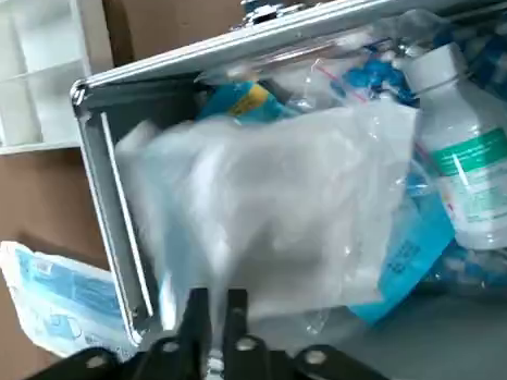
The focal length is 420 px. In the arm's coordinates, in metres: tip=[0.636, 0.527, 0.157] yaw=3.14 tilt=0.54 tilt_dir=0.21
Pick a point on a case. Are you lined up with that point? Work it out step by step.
Case: at (329, 16)
Where the gripper would land: (348, 195)
Offset right in the picture ≈ 0.026 m, ignoring height (the point only appears left of the landing spot because of the viewpoint)
Offset up in the picture ≈ 0.104 m
Picture right, in the arm's axes = (cos(yaw), sin(yaw)) = (cos(3.14), sin(3.14)) = (-1.000, 0.002)
Picture up, in the arm's axes = (-sin(yaw), cos(yaw)) = (-0.002, -1.000)
Move = offset right * picture right + offset up * picture up = 0.026 * (-1.000, 0.002) + 0.104 * (-0.002, -1.000) = (-0.026, -0.104) m
Goal = tip + move = (0.636, 0.527) + (-0.026, -0.104) = (0.610, 0.423) m
Length of the move = sqrt((-0.026)^2 + (-0.104)^2) = 0.107 m
Lined up (within 0.02 m)? 0.107 >= 0.02, so no
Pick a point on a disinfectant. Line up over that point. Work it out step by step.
Disinfectant: at (478, 160)
Where the gripper would land: (348, 195)
Offset right in the picture ≈ 0.076 m
Offset up in the picture ≈ 0.044 m
Picture right, in the arm's axes = (cos(yaw), sin(yaw)) = (cos(3.14), sin(3.14)) = (-1.000, 0.002)
Picture up, in the arm's axes = (-sin(yaw), cos(yaw)) = (-0.002, -1.000)
Move = offset right * picture right + offset up * picture up = 0.076 * (-1.000, 0.002) + 0.044 * (-0.002, -1.000) = (-0.076, -0.044) m
Goal = tip + move = (0.636, 0.527) + (-0.076, -0.044) = (0.560, 0.483) m
Length of the move = sqrt((-0.076)^2 + (-0.044)^2) = 0.088 m
Lined up before the move (within 0.02 m)? 0.088 >= 0.02, so no
